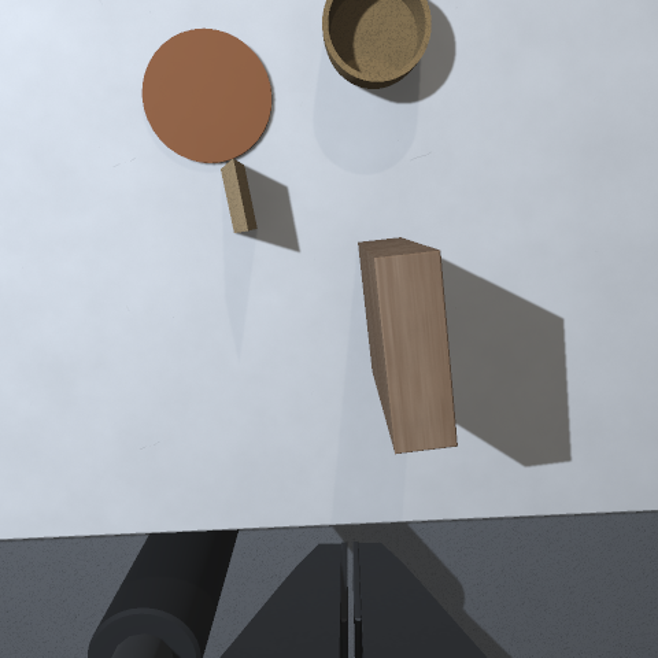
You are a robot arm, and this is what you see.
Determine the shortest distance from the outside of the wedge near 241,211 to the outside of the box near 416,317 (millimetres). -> 75 millimeters
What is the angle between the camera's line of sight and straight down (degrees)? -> 10°
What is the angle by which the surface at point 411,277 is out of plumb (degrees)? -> 90°
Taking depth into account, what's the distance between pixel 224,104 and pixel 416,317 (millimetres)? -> 242 millimeters
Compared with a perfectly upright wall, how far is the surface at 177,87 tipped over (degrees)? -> 90°
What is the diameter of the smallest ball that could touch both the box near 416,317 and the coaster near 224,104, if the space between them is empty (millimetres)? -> 103 millimeters
